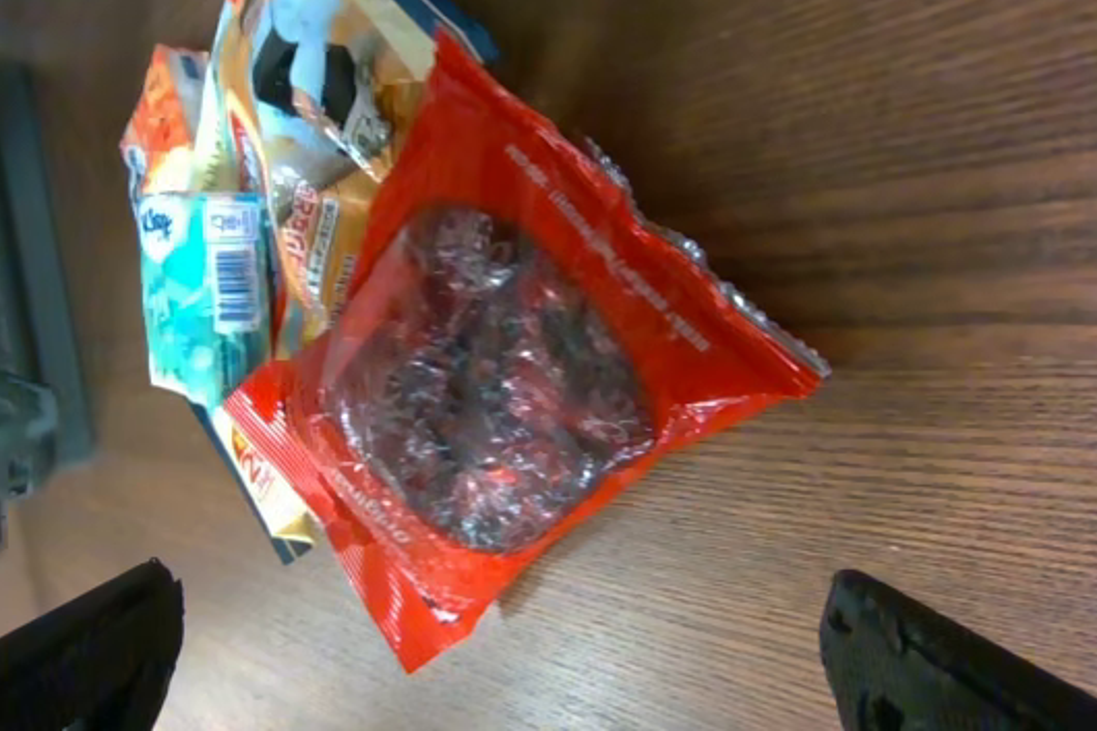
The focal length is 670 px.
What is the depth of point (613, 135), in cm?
17.0
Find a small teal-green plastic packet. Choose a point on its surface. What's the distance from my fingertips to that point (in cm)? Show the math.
Where the fingertips would meet: pixel (497, 602), depth ≈ 9.5 cm
Small teal-green plastic packet: pixel (203, 230), depth ≈ 22.6 cm
Forward = object depth − fingertip depth = 22.6 − 9.5 = 13.1 cm
Right of the fingertips ≈ -10.0 cm
Down from the fingertips ≈ -7.7 cm
Distance = √(forward² + right² + down²) = √(13.1² + (-10.0)² + (-7.7)²) = 18.2 cm
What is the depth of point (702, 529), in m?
0.168
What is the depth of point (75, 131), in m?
0.457
